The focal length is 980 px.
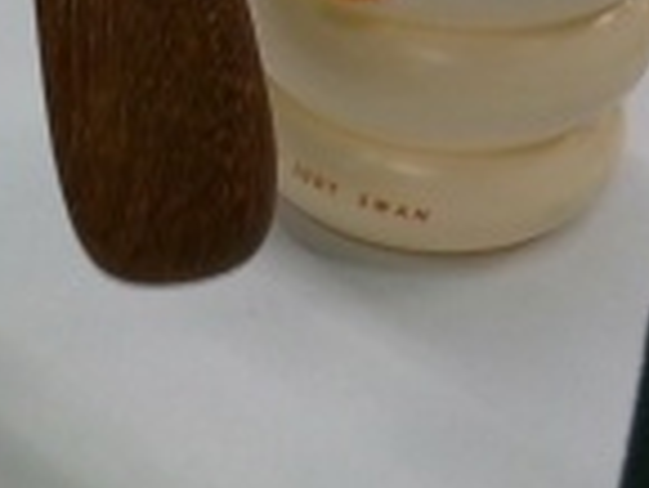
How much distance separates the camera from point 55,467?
0.203 metres

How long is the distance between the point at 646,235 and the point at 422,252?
0.061 meters

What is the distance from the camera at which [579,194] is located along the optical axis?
0.873ft

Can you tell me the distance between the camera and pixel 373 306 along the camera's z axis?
251mm

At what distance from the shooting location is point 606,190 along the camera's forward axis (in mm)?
294

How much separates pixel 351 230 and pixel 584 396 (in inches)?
2.71

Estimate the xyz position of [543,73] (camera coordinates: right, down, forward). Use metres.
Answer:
(0.047, -0.038, 0.232)

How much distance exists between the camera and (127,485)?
7.95 inches

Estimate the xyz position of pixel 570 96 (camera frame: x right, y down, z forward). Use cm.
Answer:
(5.5, -3.4, 23.8)

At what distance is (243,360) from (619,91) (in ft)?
0.362

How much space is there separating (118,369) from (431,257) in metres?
0.090

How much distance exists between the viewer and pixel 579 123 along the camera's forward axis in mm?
248

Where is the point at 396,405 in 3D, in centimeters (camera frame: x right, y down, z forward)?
(1.5, 3.7, 22.6)

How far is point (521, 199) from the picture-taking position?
254mm

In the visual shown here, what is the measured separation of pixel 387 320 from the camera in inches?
9.73

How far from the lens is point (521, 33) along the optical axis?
22.7 centimetres
